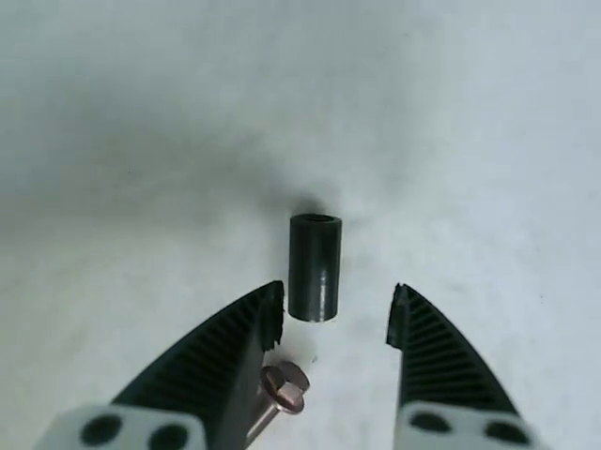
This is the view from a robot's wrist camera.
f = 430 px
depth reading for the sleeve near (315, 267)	6 inches
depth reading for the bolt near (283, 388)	6 inches
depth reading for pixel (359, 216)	6 inches
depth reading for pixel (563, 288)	7 inches
